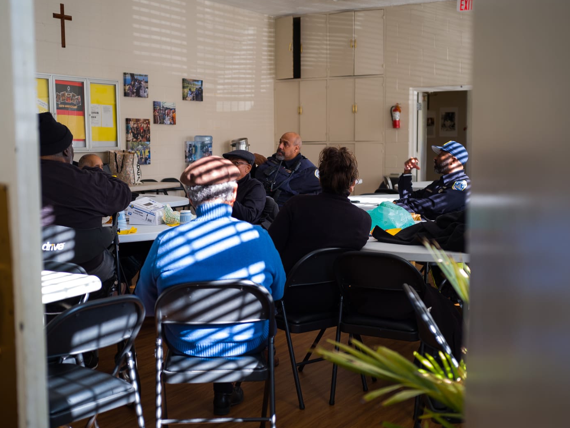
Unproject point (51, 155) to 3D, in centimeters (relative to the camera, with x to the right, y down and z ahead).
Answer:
(-125, -31, 355)

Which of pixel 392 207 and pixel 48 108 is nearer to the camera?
pixel 392 207

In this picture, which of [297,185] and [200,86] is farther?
[200,86]

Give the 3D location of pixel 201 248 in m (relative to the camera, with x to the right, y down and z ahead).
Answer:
(-0.33, 0.14, 2.63)

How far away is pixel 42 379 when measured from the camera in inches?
42.1

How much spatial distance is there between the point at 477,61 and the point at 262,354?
1980 mm

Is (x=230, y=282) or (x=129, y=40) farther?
(x=129, y=40)

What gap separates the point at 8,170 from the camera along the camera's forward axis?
101 centimetres

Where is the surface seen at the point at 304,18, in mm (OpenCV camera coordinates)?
(293, -2889, 9986)

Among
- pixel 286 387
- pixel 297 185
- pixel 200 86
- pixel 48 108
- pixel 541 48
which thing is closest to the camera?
pixel 541 48

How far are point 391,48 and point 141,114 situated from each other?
3.70 meters

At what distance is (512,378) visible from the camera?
3.30 ft

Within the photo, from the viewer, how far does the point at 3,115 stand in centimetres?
101

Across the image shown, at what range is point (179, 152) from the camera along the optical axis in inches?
352

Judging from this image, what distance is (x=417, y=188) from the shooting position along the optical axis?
807cm

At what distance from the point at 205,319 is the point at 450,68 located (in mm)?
7676

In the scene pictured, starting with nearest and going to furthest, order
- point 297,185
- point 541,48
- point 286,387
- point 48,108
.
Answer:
point 541,48 → point 286,387 → point 297,185 → point 48,108

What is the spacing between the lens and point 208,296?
2.52 meters

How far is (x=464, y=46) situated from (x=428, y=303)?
22.8ft

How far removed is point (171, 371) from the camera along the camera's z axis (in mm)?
2565

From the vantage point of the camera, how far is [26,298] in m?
1.03

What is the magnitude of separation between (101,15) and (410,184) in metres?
4.18

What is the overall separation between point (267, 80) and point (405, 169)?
424 centimetres
